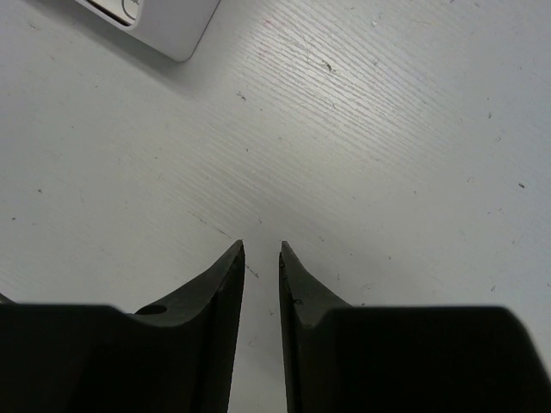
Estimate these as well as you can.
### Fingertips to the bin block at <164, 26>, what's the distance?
Approx. 13.3 centimeters

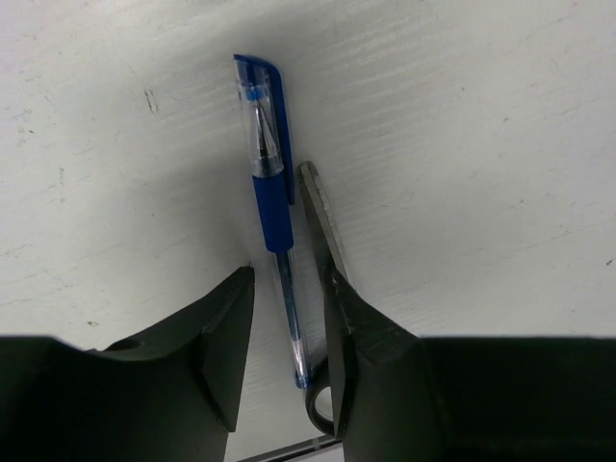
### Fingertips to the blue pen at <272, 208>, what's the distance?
Approx. 3.5 centimeters

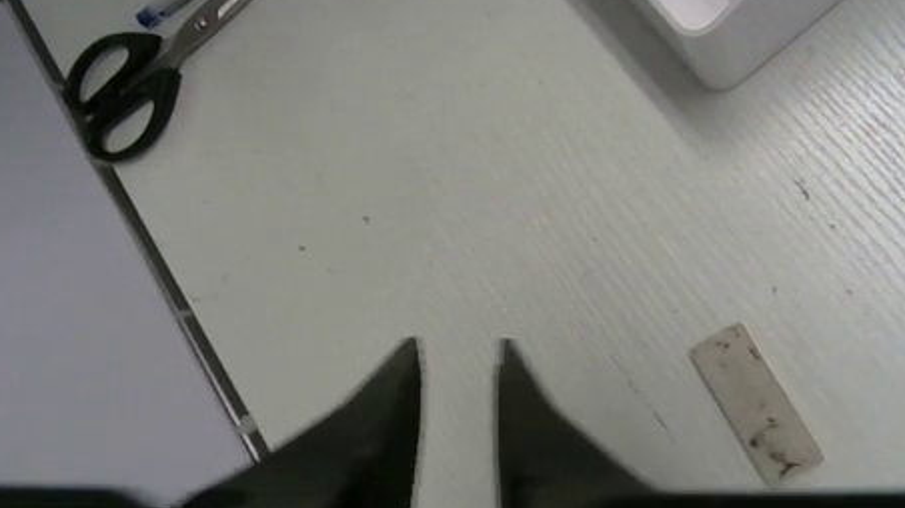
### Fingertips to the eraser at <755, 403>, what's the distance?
Approx. 16.4 centimeters

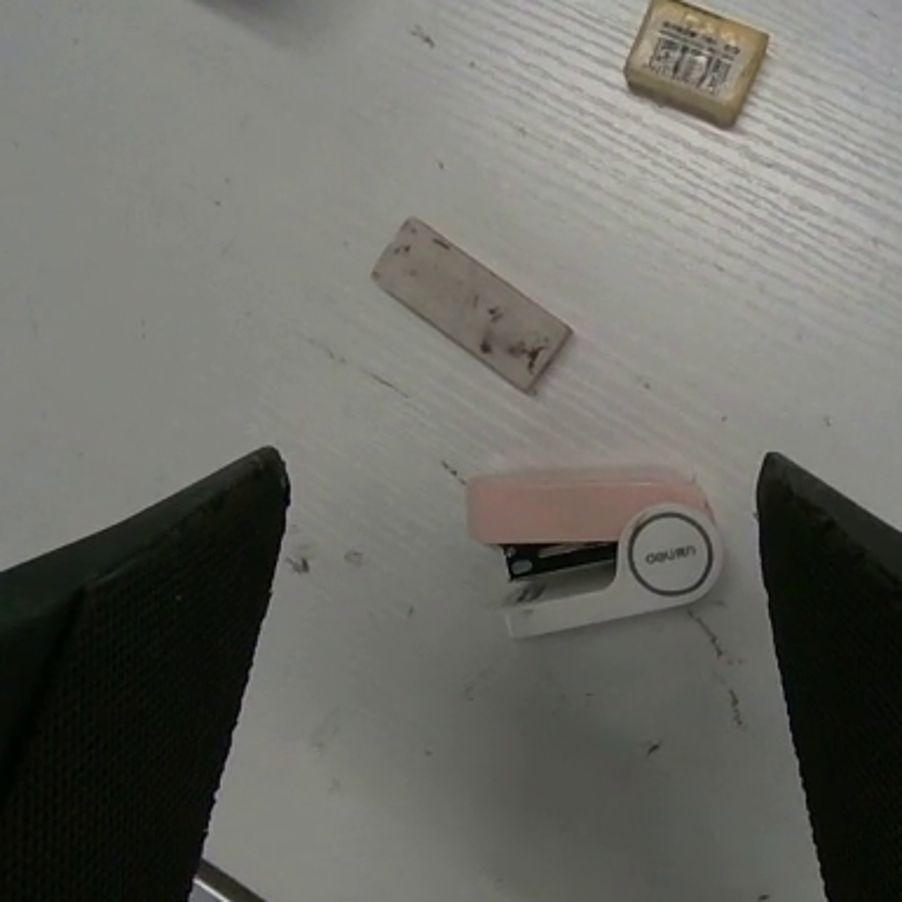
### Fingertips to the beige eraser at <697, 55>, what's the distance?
Approx. 13.6 centimeters

